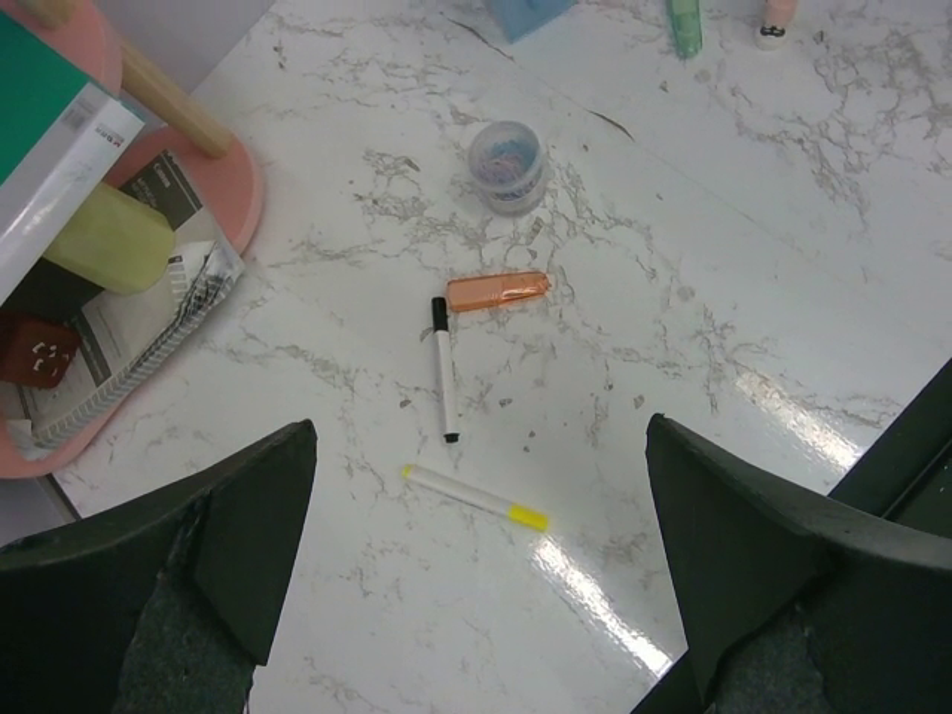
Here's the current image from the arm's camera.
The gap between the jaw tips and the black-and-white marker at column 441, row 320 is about 34.5 centimetres.
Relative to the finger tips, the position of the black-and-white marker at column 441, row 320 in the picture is higher.
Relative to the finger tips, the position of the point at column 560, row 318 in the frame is higher.
